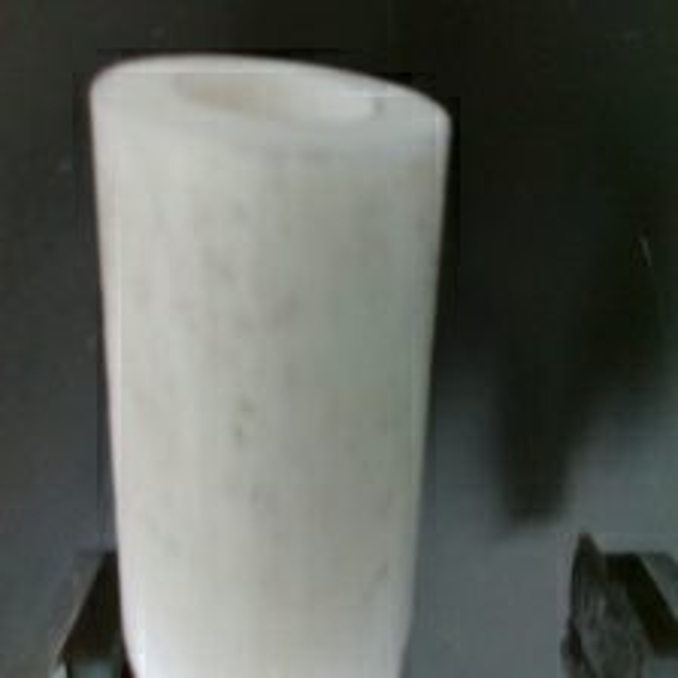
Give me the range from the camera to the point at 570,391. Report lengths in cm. Roughly 9.5 cm from the viewpoint.
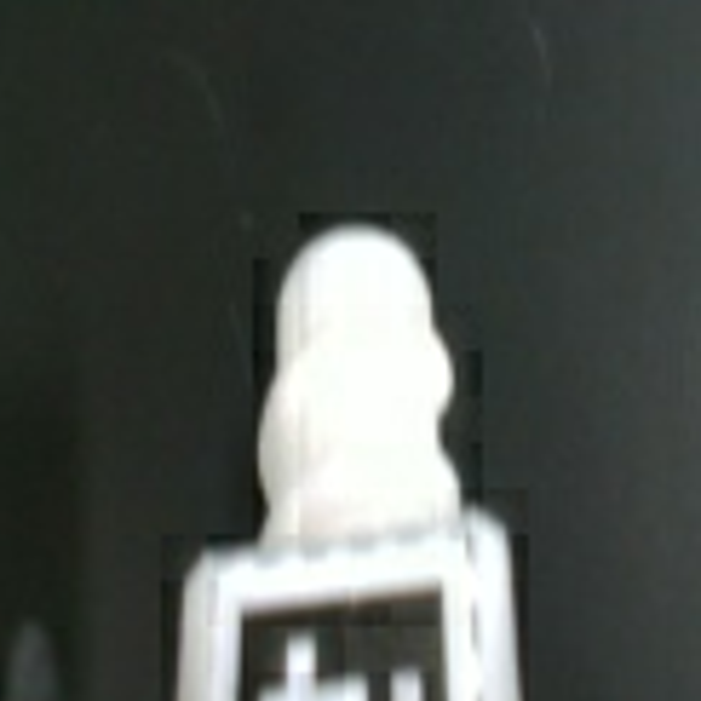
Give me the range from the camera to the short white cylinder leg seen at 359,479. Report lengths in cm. Roughly 9.4 cm from the viewpoint.
